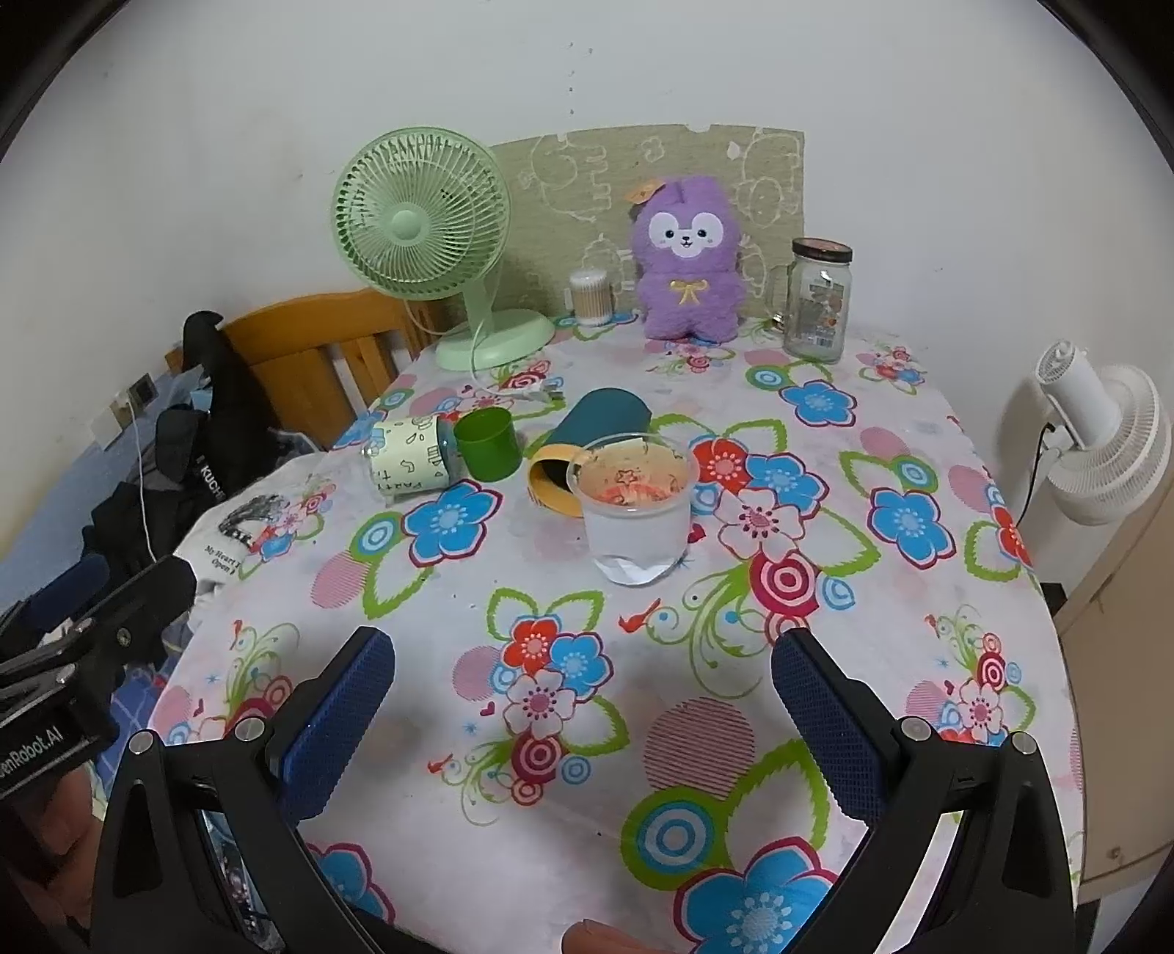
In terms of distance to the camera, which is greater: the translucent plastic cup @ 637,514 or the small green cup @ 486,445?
The small green cup

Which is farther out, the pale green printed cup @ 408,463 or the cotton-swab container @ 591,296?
The cotton-swab container

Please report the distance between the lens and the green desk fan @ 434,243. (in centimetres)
40.6 centimeters

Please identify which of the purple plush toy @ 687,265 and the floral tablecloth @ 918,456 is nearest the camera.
The floral tablecloth

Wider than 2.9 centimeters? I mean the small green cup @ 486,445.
Yes

